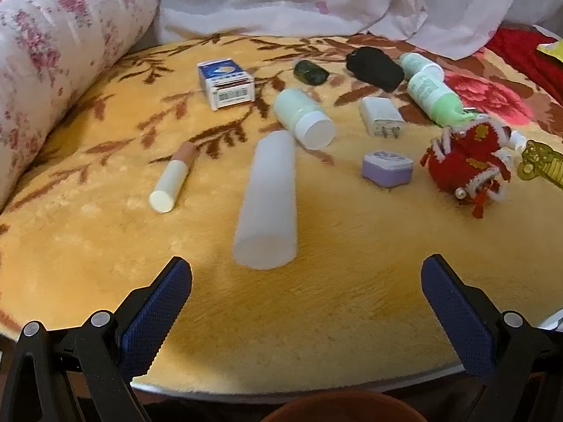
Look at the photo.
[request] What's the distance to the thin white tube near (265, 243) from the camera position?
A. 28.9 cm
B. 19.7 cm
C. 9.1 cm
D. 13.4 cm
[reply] D. 13.4 cm
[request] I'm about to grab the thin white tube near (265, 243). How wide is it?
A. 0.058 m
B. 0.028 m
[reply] B. 0.028 m
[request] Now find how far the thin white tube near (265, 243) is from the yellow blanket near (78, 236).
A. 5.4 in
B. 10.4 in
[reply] A. 5.4 in
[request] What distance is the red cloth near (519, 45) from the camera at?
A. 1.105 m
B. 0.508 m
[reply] B. 0.508 m
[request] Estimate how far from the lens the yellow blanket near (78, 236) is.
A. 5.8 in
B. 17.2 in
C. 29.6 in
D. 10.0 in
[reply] A. 5.8 in
